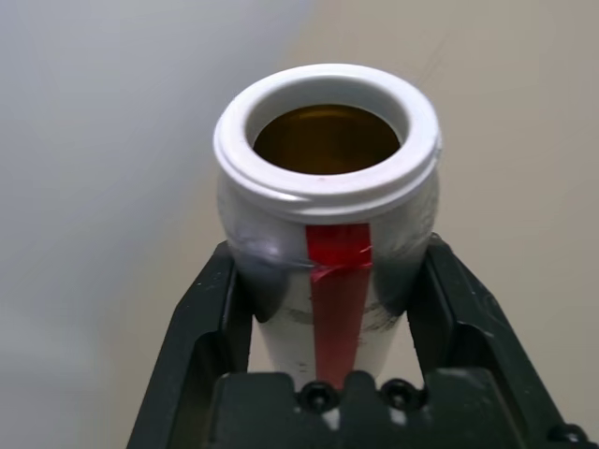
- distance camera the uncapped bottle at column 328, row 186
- 66 mm
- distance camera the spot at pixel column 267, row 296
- 90 mm
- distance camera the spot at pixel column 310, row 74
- 88 mm
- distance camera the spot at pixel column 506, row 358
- 69 mm
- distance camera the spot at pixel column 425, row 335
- 92 mm
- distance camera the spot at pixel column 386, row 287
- 85 mm
